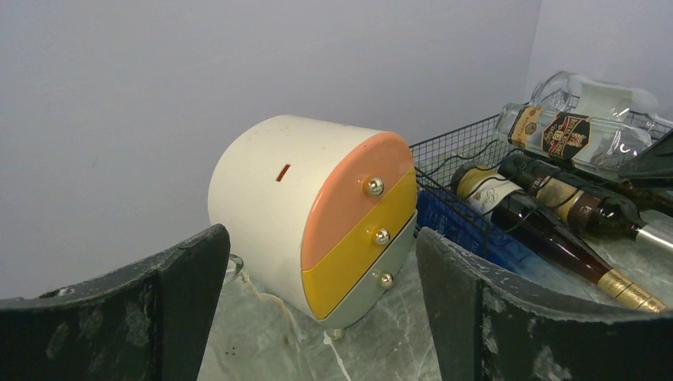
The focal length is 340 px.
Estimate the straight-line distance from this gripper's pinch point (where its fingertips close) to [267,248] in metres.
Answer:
0.224

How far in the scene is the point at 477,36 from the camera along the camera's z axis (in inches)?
26.57

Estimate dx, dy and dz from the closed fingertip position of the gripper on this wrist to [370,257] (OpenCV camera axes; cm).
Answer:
(4.9, 6.2, 27.2)

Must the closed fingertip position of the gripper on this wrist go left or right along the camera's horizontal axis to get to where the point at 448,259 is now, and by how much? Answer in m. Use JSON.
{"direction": "right", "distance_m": 0.041}

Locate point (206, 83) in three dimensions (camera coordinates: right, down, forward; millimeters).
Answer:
(-196, -165, 519)

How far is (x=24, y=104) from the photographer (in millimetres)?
441

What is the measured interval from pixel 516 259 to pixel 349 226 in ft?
0.800

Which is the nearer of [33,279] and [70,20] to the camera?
[70,20]

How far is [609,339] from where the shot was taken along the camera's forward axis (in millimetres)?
47

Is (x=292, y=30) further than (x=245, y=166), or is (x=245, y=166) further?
(x=292, y=30)

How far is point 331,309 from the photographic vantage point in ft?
1.261

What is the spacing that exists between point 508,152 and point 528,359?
0.668m

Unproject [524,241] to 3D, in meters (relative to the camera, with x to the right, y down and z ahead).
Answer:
(0.279, 0.073, 0.504)

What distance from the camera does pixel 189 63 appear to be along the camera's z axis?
0.497 metres

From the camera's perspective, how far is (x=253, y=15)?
50.0 cm

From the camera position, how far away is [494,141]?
0.641 m

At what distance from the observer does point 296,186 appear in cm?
34.2

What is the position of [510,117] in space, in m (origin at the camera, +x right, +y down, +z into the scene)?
(0.283, -0.121, 0.550)

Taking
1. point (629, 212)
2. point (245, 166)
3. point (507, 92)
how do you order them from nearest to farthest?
point (245, 166) < point (629, 212) < point (507, 92)

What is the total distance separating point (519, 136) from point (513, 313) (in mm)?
545

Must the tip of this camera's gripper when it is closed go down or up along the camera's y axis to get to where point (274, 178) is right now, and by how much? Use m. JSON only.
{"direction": "up", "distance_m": 0.033}

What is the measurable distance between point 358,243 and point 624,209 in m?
0.393

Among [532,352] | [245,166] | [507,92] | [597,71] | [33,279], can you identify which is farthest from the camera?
[507,92]

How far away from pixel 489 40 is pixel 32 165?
816 mm

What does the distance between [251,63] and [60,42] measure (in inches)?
9.48

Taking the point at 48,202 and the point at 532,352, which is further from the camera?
the point at 48,202

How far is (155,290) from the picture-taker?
0.290ft
